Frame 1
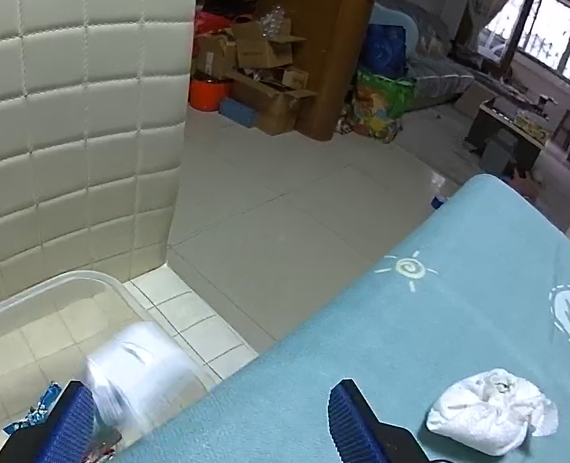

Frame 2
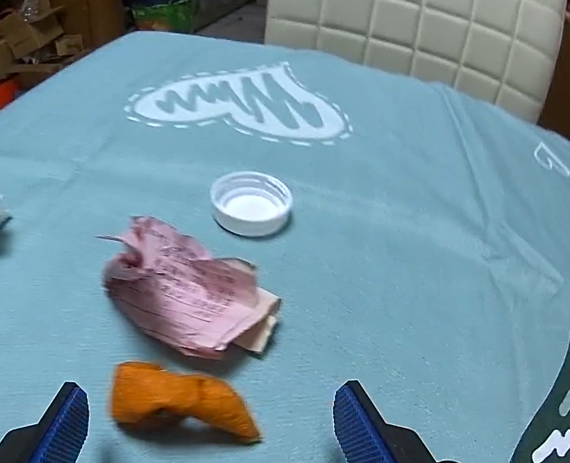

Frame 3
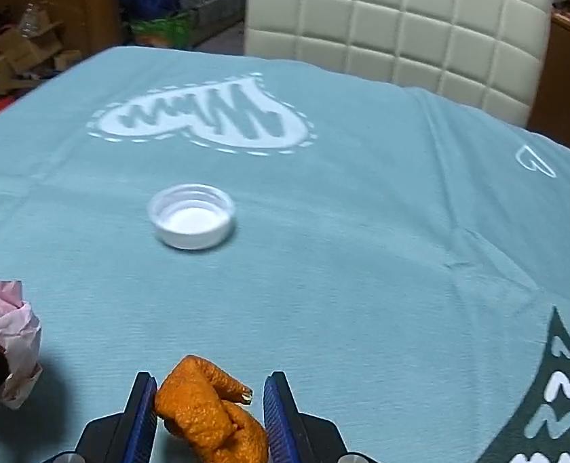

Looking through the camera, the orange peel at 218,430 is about 0.09 meters away.
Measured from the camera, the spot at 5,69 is 1.71 meters away.
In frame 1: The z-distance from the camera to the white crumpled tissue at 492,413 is 0.18 meters.
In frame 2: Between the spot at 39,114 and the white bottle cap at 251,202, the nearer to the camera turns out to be the white bottle cap at 251,202.
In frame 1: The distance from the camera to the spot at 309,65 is 2.09 meters.
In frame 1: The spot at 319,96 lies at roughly 2.14 meters from the camera.
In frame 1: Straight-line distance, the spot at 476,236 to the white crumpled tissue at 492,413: 0.21 meters.
